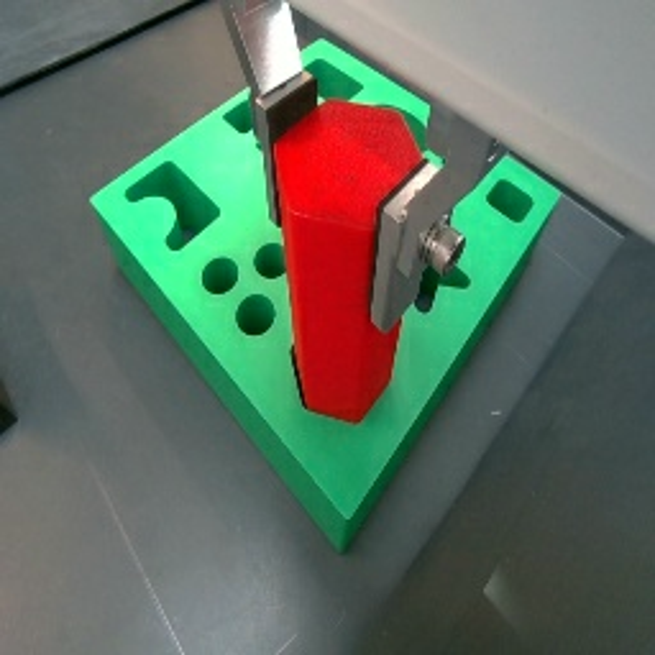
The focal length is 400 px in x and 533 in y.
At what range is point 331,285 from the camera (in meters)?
0.137

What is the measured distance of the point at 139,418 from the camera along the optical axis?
24.9 cm

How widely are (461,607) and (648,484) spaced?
0.087 m

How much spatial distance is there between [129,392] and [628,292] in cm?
33.4

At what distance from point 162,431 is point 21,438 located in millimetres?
85

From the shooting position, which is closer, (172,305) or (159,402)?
(172,305)

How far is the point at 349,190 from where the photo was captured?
0.401 ft

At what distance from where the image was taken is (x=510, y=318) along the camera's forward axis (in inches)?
11.32

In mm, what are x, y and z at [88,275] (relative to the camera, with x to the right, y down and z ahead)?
(-175, -30, 299)

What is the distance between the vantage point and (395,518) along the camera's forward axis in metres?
0.225

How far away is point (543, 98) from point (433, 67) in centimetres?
2.1

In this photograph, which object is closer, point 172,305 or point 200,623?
point 200,623

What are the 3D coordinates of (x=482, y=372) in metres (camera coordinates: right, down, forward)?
(0.109, 0.023, 0.268)

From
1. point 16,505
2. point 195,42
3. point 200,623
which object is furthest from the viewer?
point 195,42

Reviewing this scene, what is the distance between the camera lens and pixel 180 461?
0.237 meters

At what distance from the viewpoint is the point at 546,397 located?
239 mm

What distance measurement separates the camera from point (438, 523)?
22.4cm

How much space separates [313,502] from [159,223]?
16.1 cm

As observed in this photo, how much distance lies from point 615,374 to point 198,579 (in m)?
0.243

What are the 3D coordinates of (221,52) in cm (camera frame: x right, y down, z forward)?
(-11.0, -22.9, 44.1)

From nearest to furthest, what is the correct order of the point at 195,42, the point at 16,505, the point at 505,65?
the point at 505,65, the point at 16,505, the point at 195,42

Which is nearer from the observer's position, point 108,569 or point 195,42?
point 108,569

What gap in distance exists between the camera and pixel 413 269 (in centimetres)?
11.9
